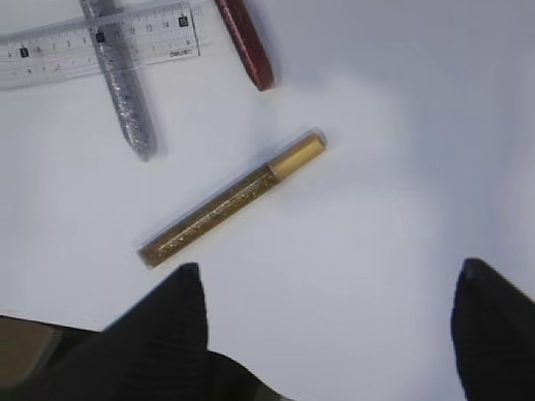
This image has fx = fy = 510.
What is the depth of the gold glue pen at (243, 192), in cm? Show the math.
Actual size ~ 12.7 cm
Edges: (144, 260), (321, 139)
Apparent size = sqrt((321 - 144)**2 + (260 - 139)**2) = 214 px
Distance = focal length * actual size / apparent size = 510 * 12.7 / 214 = 30.3 cm
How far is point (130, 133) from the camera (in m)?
0.286
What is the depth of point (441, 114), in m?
0.283
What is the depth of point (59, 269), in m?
0.317
